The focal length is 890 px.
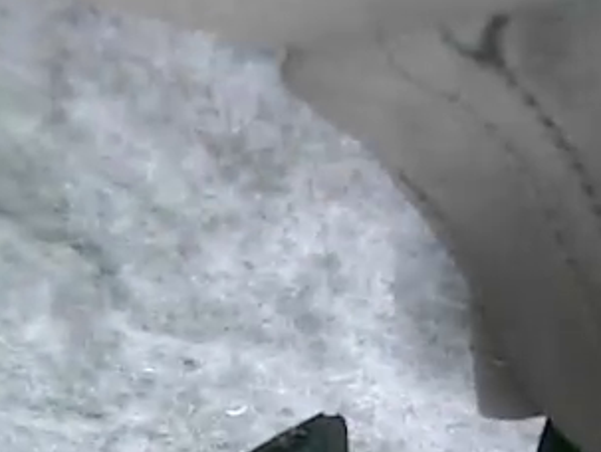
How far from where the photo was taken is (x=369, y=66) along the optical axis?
11.2 centimetres

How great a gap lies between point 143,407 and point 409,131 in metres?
0.064

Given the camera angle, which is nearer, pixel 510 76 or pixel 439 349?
pixel 510 76

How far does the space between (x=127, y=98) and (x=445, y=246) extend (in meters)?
0.045

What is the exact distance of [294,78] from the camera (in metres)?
0.113

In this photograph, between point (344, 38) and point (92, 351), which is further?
point (92, 351)

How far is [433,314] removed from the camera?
0.128m

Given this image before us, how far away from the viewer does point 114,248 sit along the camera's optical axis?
0.426 feet

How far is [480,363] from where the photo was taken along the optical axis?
0.130 meters

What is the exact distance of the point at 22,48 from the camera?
11.6 centimetres

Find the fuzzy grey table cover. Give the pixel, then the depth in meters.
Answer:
(0, 260), 0.133 meters

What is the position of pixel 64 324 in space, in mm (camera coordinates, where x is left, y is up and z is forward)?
(35, -15, 138)

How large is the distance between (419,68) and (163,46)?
31mm

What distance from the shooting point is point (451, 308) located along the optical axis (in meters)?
0.126

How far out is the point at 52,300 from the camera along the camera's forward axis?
13.6cm

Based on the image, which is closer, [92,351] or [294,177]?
[294,177]

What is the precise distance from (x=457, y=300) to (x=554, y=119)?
0.030m

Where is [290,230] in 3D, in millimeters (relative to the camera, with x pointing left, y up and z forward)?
(1, -1, 124)
